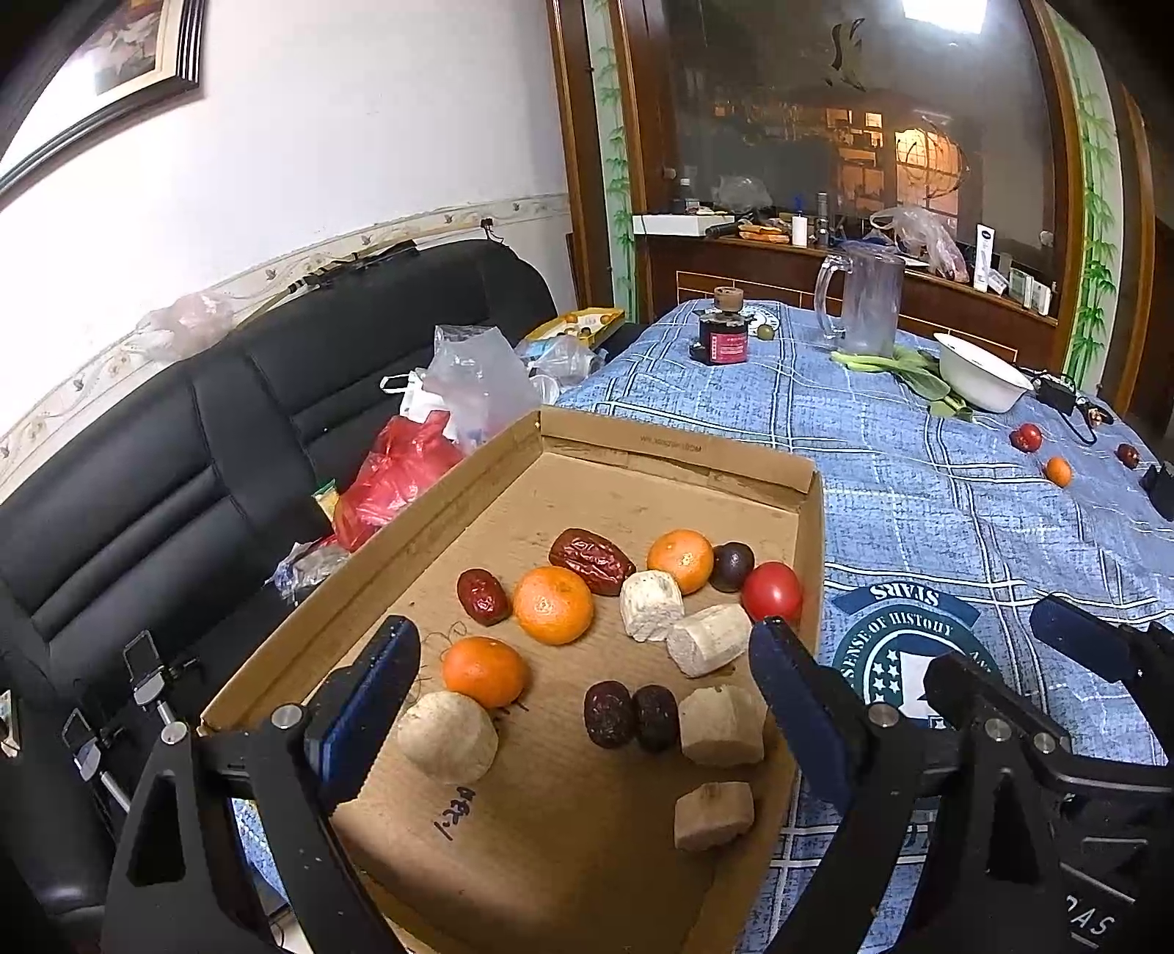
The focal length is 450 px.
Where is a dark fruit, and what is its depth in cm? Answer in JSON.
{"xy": [731, 558], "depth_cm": 21.5}
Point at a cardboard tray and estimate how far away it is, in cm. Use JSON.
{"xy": [564, 859], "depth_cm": 12.0}
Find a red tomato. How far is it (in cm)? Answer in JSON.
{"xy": [772, 591], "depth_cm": 19.6}
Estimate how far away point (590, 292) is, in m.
1.452
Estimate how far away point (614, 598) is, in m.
0.221
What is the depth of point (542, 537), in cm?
26.3
